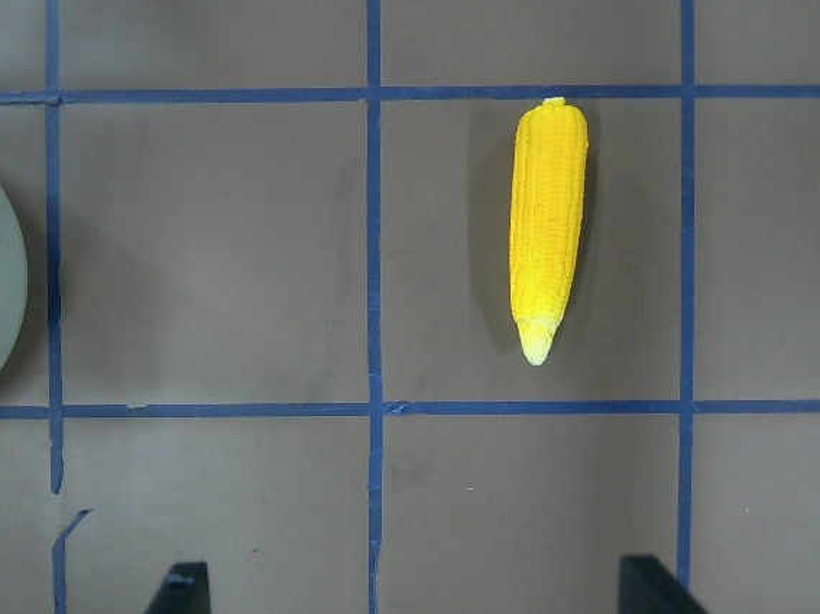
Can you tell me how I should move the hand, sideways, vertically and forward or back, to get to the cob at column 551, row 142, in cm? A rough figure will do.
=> Right by 12 cm / up by 16 cm / forward by 32 cm.
